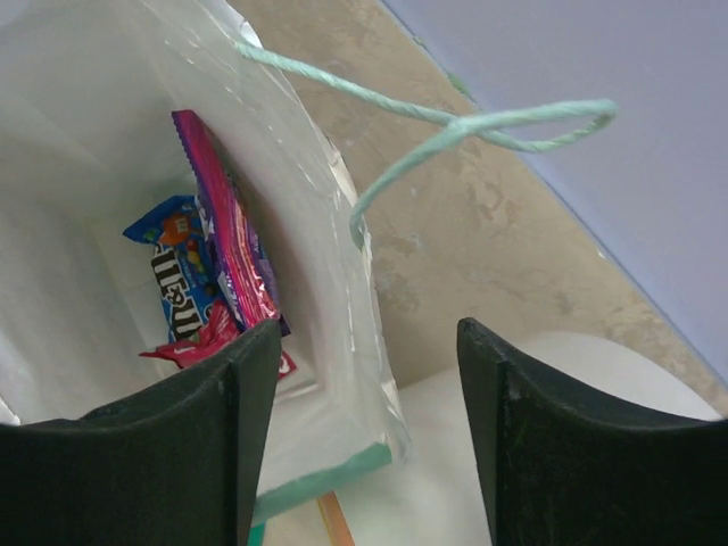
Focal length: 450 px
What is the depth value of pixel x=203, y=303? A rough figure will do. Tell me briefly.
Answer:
I'd estimate 34 centimeters.
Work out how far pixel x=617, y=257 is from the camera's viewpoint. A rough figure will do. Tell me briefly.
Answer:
Around 46 centimeters.
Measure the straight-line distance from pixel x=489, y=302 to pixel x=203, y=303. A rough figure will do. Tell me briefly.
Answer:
About 26 centimeters.
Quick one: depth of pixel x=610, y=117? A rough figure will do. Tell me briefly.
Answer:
Pixel x=610, y=117 sits about 36 centimeters away.
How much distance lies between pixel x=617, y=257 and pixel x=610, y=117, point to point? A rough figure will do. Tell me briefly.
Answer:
Around 16 centimeters, point to point.
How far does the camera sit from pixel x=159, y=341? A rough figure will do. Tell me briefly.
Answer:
That's 37 centimeters.
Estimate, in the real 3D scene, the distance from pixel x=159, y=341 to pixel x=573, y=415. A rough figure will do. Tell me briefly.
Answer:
Best guess: 36 centimeters.
